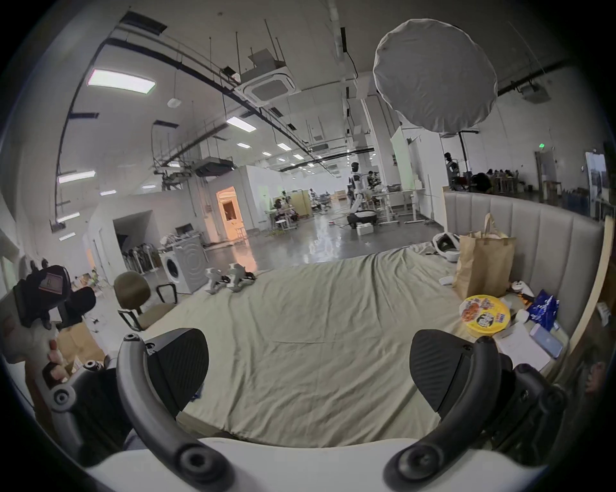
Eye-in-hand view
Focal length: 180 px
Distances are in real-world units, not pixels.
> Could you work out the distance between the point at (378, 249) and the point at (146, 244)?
7.72 m
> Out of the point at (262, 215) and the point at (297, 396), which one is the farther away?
the point at (262, 215)
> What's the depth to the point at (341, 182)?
7.11 m
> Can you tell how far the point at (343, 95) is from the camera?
5.26 m
